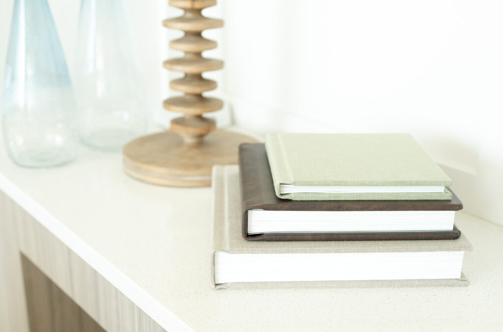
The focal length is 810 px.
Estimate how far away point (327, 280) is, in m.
0.925
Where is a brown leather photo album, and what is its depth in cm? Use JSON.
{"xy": [325, 211], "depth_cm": 91.0}
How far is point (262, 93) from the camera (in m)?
1.489
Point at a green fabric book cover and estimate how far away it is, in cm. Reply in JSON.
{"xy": [354, 167], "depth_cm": 95.5}
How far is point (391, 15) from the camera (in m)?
1.189
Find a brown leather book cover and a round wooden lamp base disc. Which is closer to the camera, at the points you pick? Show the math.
Brown leather book cover: at (269, 201), depth ≈ 91.2 cm
Round wooden lamp base disc: at (180, 157), depth ≈ 125.2 cm
Comparison: 91.2 < 125.2
Closer: brown leather book cover
